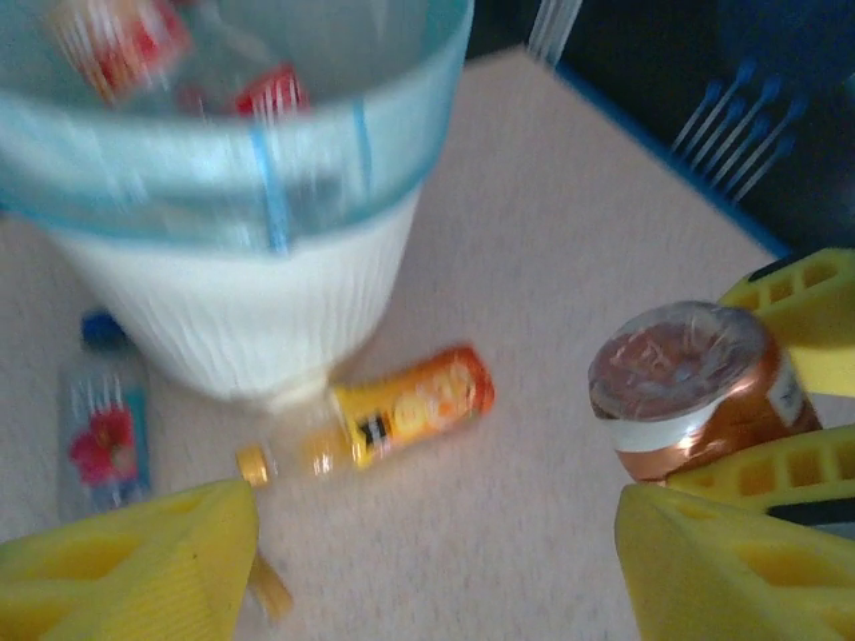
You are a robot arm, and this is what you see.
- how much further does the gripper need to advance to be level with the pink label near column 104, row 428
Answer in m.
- 0.208 m
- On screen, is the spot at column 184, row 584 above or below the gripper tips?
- below
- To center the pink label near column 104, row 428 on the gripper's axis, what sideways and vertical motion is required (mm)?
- left: 226 mm / down: 153 mm
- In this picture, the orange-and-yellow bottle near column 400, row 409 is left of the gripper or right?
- left
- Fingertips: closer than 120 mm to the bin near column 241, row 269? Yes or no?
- no
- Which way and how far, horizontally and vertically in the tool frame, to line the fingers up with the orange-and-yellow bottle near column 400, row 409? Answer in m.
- left: 0.027 m / down: 0.166 m
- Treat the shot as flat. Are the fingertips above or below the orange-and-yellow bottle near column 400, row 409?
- below
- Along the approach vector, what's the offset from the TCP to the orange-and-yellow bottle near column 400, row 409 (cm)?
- 25.1 cm
